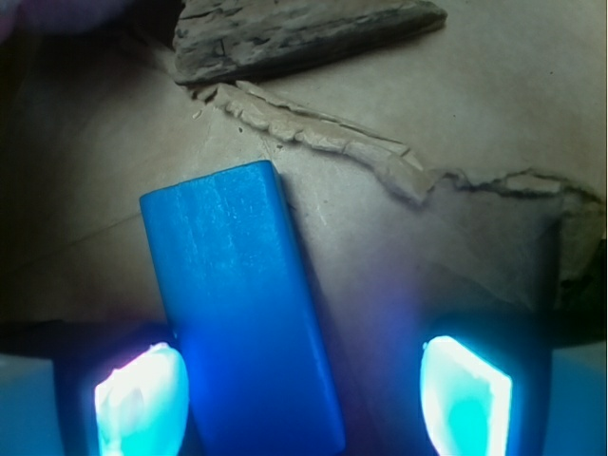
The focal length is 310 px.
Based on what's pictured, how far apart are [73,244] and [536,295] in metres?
0.128

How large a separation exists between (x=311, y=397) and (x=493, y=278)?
5.6 cm

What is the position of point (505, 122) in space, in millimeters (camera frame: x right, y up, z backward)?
(58, 29, -79)

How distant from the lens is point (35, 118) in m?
0.089

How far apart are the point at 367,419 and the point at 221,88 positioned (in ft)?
0.318

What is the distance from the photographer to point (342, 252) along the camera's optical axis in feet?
0.271

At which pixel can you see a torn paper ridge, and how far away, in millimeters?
(381,161), 81 millimeters

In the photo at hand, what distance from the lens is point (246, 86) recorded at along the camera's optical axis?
8.2 centimetres

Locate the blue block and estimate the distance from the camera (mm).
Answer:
[237,294], 71 mm

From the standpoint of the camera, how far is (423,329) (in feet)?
0.265

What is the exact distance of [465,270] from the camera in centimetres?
8.0

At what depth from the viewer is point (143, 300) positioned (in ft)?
0.278

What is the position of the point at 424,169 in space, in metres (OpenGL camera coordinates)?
(0.035, 0.017, -0.081)

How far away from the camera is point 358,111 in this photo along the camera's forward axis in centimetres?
8.3

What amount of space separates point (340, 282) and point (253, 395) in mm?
35

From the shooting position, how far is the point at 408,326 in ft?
0.266
